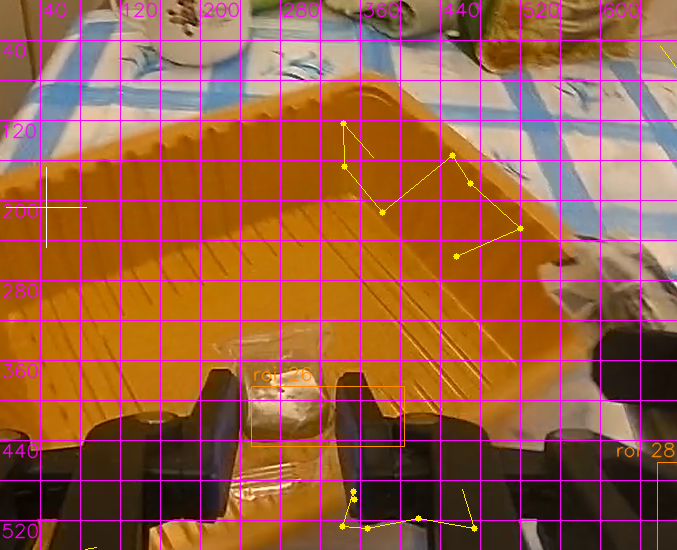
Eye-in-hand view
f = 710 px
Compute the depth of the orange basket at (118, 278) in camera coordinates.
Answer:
about 36.0 cm
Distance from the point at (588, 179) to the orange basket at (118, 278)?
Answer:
about 31.6 cm
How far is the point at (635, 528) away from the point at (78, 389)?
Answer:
about 28.5 cm
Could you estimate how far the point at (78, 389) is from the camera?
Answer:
about 31.0 cm
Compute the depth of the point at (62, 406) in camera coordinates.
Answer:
about 30.2 cm
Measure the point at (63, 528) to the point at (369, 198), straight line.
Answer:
about 35.9 cm
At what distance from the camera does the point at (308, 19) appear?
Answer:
about 59.4 cm
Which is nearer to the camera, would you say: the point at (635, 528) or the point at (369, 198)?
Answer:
the point at (635, 528)
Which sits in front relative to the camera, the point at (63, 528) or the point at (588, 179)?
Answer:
the point at (63, 528)
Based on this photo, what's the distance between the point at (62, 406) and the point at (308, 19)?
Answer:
about 42.0 cm
